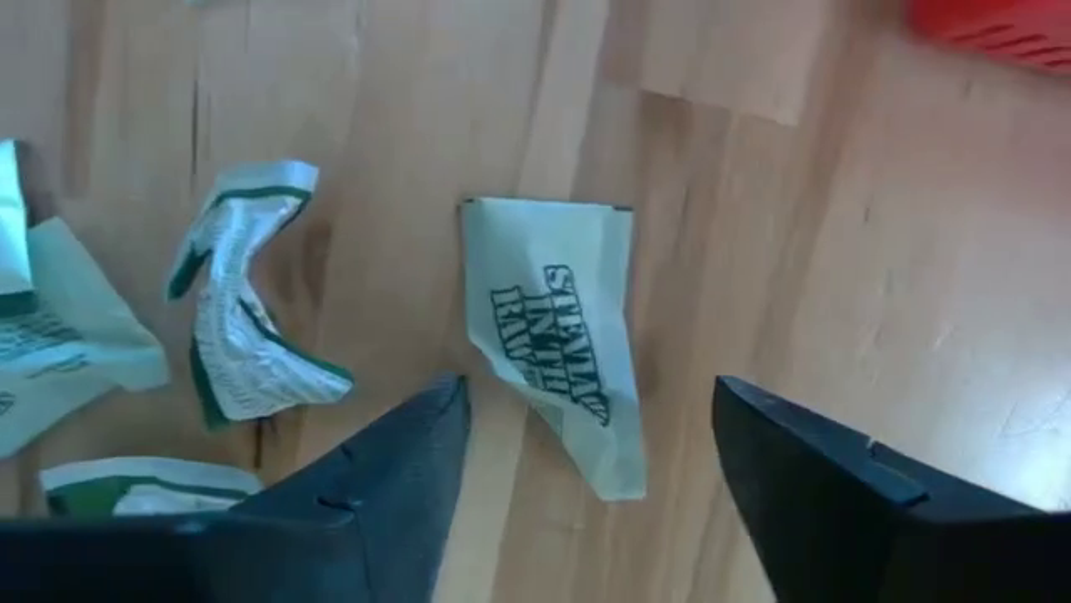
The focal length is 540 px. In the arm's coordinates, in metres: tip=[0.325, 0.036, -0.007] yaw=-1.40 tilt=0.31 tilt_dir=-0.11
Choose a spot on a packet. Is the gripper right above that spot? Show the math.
Packet: pixel (544, 245)
Spot straight below the gripper: (592, 395)
Error right in the image ≈ -0.010 m
Error up in the image ≈ 0.029 m
Image right, in the arm's axes = (cos(yaw), sin(yaw)) = (cos(-1.40), sin(-1.40)) = (0.170, -0.985)
Image up, in the arm's axes = (-sin(yaw), cos(yaw)) = (0.985, 0.170)
Move = error right · image right + error up · image up = -0.010 · (0.170, -0.985) + 0.029 · (0.985, 0.170) = (0.027, 0.015) m
New position = tip + move = (0.325, 0.036) + (0.027, 0.015) = (0.352, 0.051) m
Length of the move = √(0.027² + 0.015²) = 0.031 m
Lined up (within 0.02 m)? 0.031 ≥ 0.02, so no
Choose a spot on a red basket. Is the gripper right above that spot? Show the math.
Red basket: pixel (1016, 30)
Spot straight below the gripper: (592, 395)
Error right in the image ≈ 0.076 m
Error up in the image ≈ 0.070 m
Image right, in the arm's axes = (cos(yaw), sin(yaw)) = (cos(-1.40), sin(-1.40)) = (0.170, -0.985)
Image up, in the arm's axes = (-sin(yaw), cos(yaw)) = (0.985, 0.170)
Move = error right · image right + error up · image up = 0.076 · (0.170, -0.985) + 0.070 · (0.985, 0.170) = (0.082, -0.063) m
New position = tip + move = (0.325, 0.036) + (0.082, -0.063) = (0.407, -0.027) m
Length of the move = √(0.082² + (-0.063)²) = 0.103 m
Lined up (within 0.02 m)? 0.103 ≥ 0.02, so no
